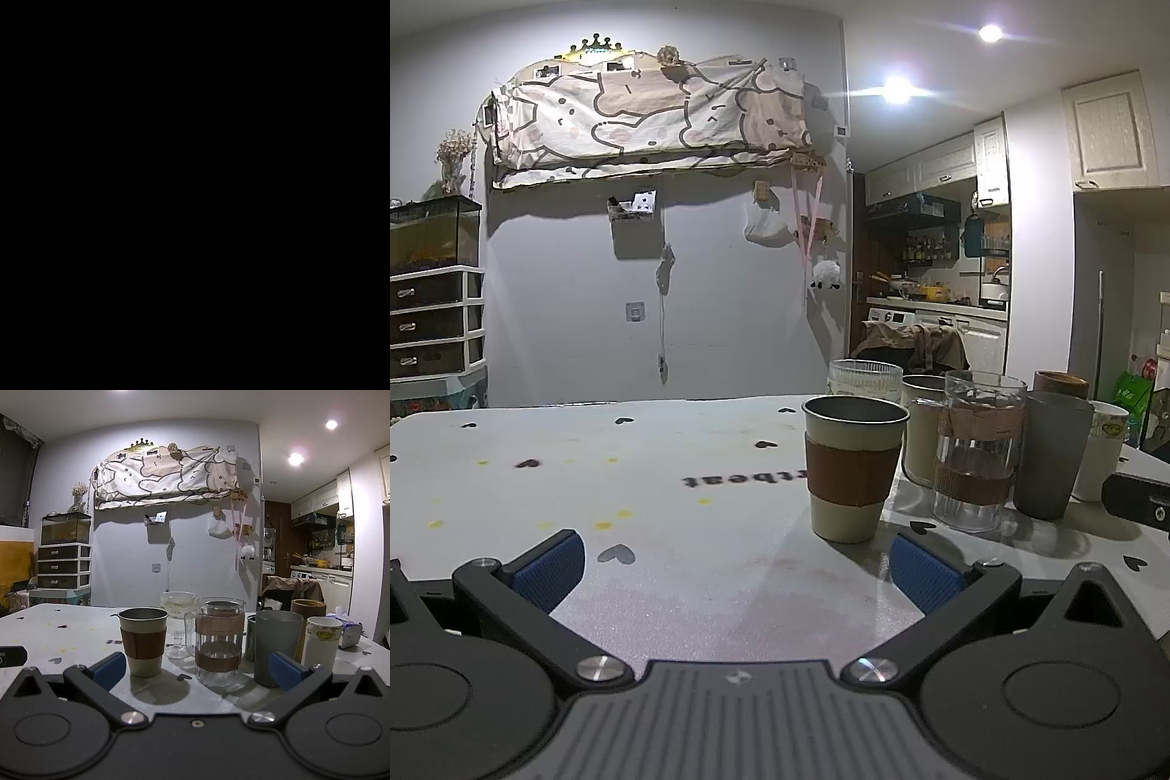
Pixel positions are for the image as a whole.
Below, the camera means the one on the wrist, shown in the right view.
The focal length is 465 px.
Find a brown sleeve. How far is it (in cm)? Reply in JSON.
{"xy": [854, 468], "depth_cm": 32.3}
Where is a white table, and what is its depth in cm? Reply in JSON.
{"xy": [645, 482], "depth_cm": 46.6}
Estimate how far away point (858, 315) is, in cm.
360.1
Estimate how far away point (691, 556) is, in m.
0.336
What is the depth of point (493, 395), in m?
1.286
